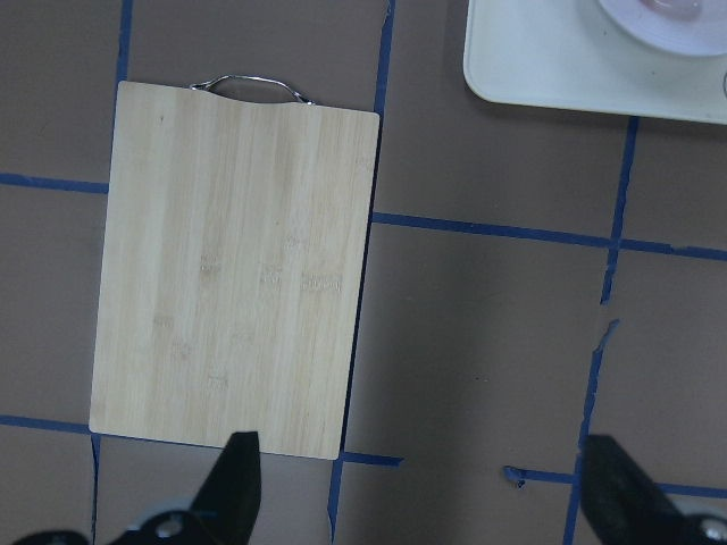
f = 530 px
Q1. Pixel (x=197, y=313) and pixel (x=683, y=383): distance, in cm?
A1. 48.0 centimetres

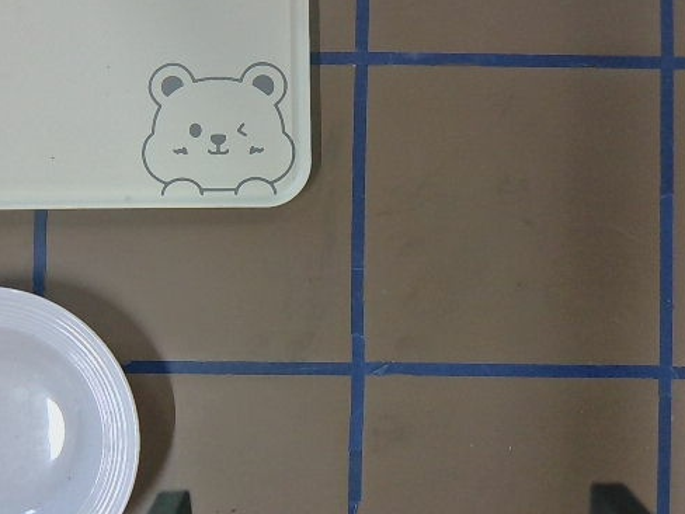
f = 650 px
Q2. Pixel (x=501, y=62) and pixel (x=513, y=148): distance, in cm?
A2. 6.7 centimetres

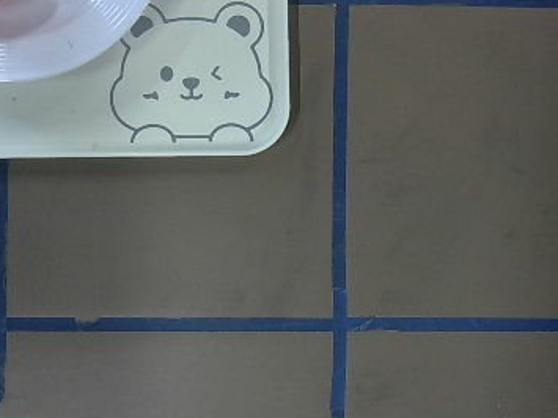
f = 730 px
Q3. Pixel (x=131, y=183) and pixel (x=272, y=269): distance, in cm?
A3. 12.1 centimetres

